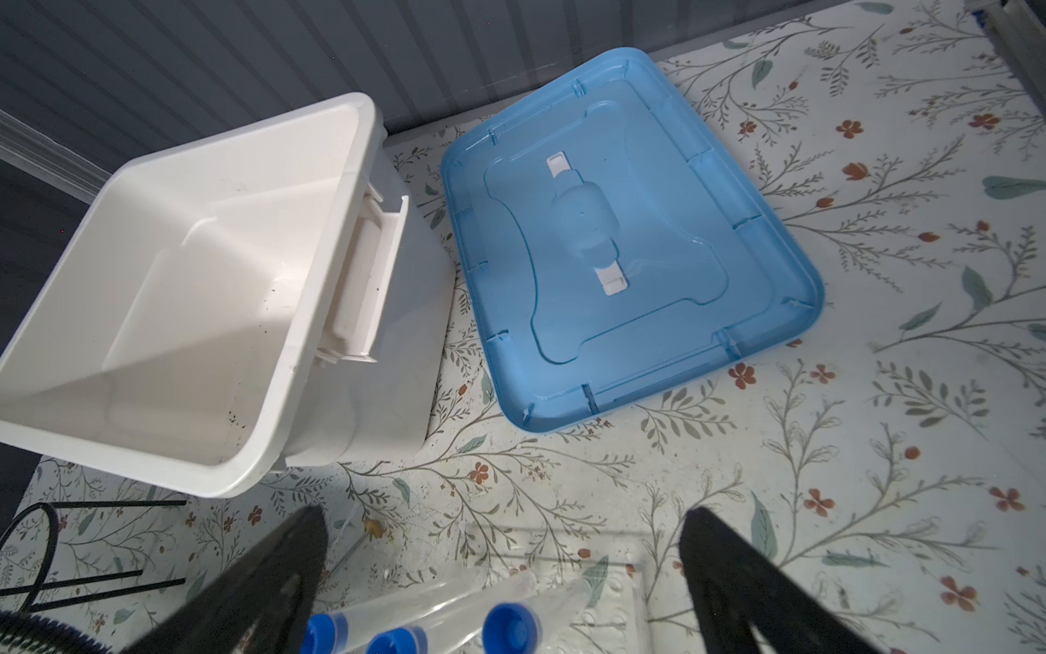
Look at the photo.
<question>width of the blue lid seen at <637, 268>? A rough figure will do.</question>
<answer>25 centimeters</answer>
